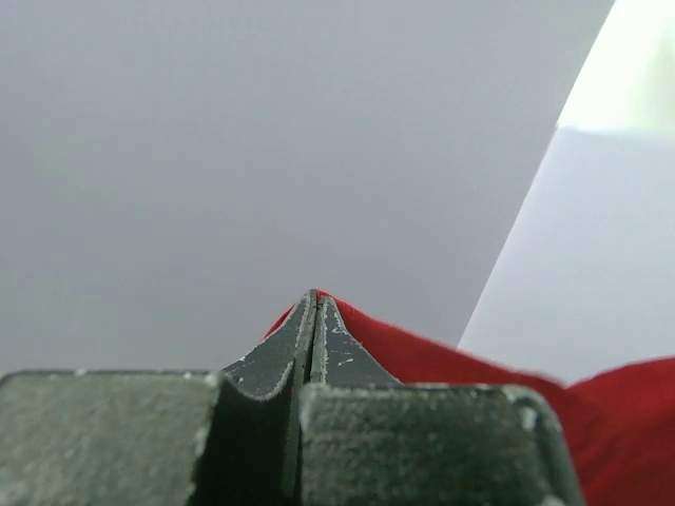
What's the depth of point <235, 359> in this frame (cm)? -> 74.3
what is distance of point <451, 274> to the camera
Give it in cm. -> 94.0
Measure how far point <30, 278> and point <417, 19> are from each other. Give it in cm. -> 69.4
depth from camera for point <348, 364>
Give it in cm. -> 8.5
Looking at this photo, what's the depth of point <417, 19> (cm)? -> 67.2
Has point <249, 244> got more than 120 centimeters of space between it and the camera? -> no
